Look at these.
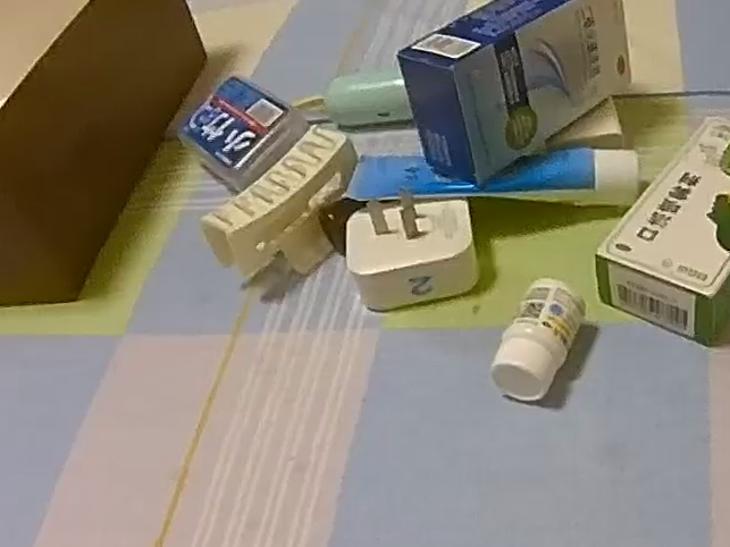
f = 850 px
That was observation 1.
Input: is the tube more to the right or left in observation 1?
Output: right
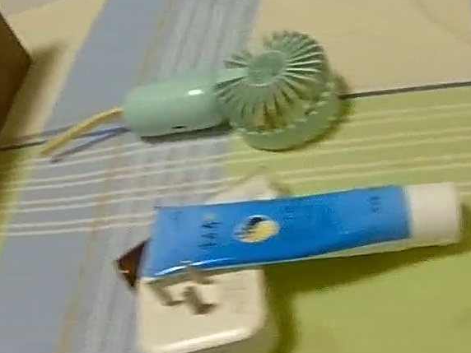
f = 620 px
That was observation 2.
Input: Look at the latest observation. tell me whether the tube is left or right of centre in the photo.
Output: right
